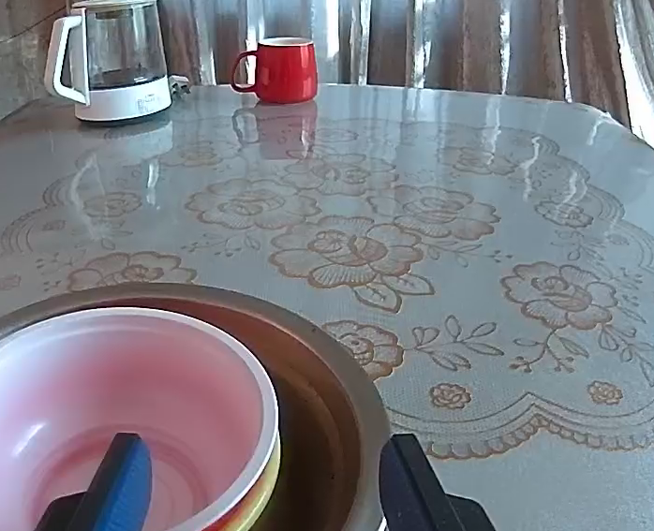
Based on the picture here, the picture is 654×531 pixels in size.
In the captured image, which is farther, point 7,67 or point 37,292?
point 7,67

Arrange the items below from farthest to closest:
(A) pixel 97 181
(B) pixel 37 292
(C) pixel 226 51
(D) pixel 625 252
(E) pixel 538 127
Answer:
1. (C) pixel 226 51
2. (E) pixel 538 127
3. (A) pixel 97 181
4. (D) pixel 625 252
5. (B) pixel 37 292

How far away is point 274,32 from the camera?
1847 mm

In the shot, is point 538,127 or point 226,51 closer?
point 538,127

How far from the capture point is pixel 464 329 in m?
0.345

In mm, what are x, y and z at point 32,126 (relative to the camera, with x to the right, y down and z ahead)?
(-410, -201, 720)

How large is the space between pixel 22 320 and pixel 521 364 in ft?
0.859

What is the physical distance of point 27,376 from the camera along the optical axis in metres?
0.193

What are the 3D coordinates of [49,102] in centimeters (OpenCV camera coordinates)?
(-44.9, -27.4, 84.0)

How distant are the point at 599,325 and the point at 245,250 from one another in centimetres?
25.6

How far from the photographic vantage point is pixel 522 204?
51.7cm

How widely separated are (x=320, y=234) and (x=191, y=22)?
5.405 ft

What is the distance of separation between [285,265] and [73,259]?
0.518 feet

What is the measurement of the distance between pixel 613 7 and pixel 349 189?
5.072 feet

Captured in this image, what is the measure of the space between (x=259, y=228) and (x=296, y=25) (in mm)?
1581

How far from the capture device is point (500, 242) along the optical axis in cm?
44.9

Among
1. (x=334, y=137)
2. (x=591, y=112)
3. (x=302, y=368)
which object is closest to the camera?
(x=302, y=368)

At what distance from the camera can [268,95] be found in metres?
0.784

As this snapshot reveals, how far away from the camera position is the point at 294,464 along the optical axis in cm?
17.7

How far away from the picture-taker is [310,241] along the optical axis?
1.431 feet

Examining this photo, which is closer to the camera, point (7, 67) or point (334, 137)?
point (334, 137)

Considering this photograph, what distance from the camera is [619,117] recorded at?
1629 millimetres

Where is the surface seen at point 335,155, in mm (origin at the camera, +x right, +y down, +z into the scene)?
(10, -116, 605)
